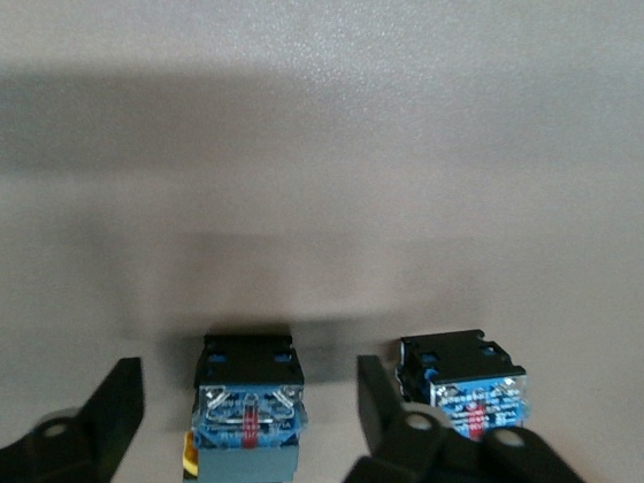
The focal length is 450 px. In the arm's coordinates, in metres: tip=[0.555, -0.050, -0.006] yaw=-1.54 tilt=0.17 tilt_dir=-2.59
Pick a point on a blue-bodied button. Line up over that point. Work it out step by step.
Blue-bodied button: pixel (248, 409)
Going straight down, the gripper lands at: (249, 370)
Gap right in the picture ≈ -0.001 m
Gap up in the picture ≈ 0.004 m
Picture right, in the arm's axes = (cos(yaw), sin(yaw)) = (cos(-1.54), sin(-1.54)) = (0.031, -1.000)
Picture up, in the arm's axes = (-sin(yaw), cos(yaw)) = (1.000, 0.031)
Move = gap right × picture right + gap up × picture up = -0.001 × (0.031, -1.000) + 0.004 × (1.000, 0.031) = (0.004, 0.001) m
Goal = tip + move = (0.555, -0.050) + (0.004, 0.001) = (0.559, -0.049) m
Length of the move = √(0.004² + 0.001²) = 0.004 m
Lined up already (within 0.02 m)? 0.004 < 0.02, so yes
